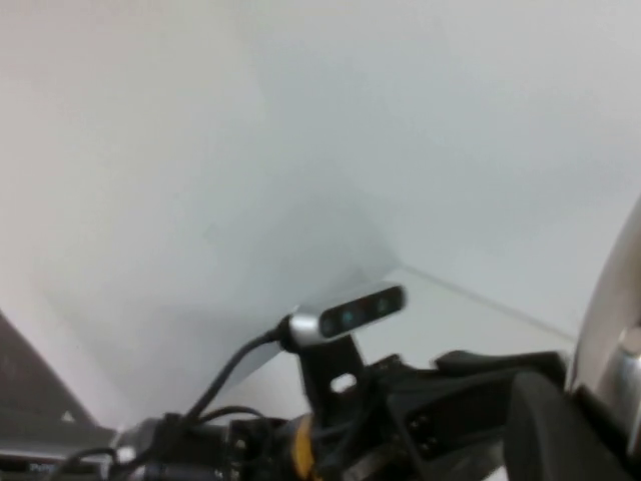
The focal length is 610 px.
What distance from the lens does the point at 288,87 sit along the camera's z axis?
3.017ft

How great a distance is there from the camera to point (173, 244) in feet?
3.12

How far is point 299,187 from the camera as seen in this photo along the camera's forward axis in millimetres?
1007

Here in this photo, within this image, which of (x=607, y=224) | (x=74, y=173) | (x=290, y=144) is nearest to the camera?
(x=607, y=224)

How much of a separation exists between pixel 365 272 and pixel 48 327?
53.1 cm

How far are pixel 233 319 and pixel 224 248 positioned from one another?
134 mm

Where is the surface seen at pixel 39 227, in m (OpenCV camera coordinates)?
(-0.396, -0.037, 0.870)

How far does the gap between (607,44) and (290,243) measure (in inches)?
25.12

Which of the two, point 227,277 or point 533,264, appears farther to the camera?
point 227,277

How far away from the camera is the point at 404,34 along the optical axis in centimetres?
67.5

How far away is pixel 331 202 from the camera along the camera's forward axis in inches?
40.91

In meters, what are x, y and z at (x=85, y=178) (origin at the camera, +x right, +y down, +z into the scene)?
(-0.332, -0.107, 0.874)

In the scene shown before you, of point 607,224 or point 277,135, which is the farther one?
point 277,135

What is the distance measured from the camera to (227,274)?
100.6cm

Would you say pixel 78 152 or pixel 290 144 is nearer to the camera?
pixel 78 152

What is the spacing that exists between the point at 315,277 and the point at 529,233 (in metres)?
0.43

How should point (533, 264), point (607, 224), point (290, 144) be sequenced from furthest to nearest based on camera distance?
point (290, 144) → point (533, 264) → point (607, 224)

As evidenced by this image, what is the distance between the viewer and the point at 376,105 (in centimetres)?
81.2

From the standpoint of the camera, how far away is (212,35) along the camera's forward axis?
2.871 feet

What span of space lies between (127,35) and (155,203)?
0.24m

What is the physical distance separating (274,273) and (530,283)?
0.42 meters

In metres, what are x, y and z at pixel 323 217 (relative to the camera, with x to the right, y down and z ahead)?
(0.008, -0.062, 1.043)

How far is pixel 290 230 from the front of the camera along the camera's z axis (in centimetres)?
102.1
